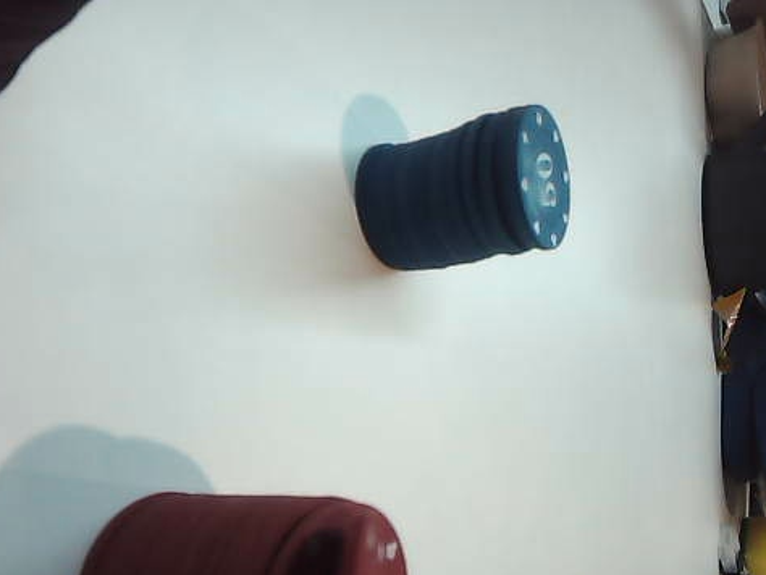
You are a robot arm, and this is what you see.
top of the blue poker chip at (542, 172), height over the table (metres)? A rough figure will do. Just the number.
0.06
